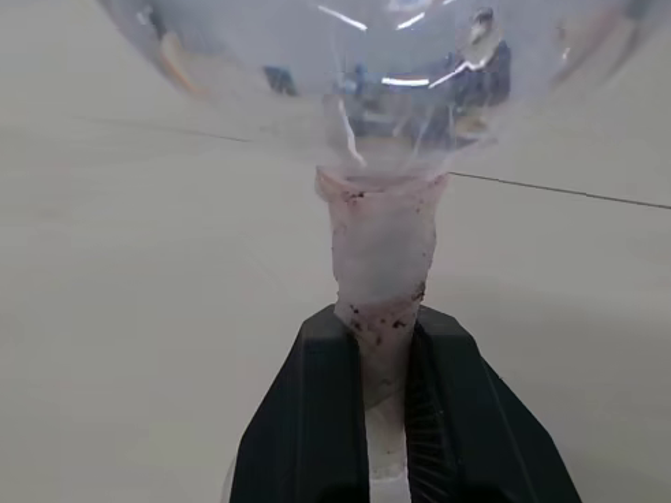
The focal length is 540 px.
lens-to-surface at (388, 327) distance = 7.9 cm.
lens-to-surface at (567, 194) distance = 23.2 cm.
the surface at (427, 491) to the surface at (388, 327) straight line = 2.3 cm.
